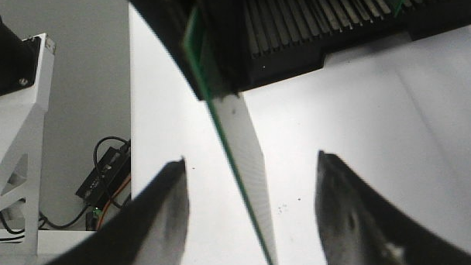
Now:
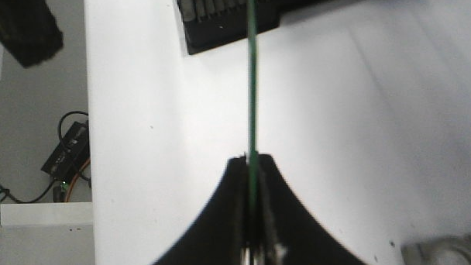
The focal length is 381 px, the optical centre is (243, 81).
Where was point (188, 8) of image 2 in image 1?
hidden
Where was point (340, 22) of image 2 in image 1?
[386, 64]
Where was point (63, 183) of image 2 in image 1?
[96, 209]
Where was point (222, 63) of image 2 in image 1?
[265, 103]
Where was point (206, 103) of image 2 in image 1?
hidden
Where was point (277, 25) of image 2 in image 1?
[321, 66]
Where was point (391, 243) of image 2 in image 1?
out of view
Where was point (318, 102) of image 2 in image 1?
[365, 147]
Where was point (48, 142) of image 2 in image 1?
[83, 167]
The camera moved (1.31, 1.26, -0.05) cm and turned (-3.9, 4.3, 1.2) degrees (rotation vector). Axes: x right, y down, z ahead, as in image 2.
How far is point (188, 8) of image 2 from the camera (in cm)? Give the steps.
Same point in image 1: hidden, so can't triangulate
Depth by eye ≈ 35.5 cm
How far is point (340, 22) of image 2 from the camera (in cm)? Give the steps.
Same point in image 1: (386, 64)
Lens distortion: small
Corrected for the turn = (386, 64) rotated by (3.9, -4.3, -1.2) degrees = (354, 36)
Parallax in x = 354 − 340 = 14 px
Pixels from centre = 354 − 243 = 111 px
Depth = (focal length × move right − pixels from centre × move ahead) ÷ parallax = (381 × 1.31 − 111 × (-0.05)) ÷ 14 = (499.11 − (-5.55)) ÷ 14 = 504.66 ÷ 14 = 36.0 cm
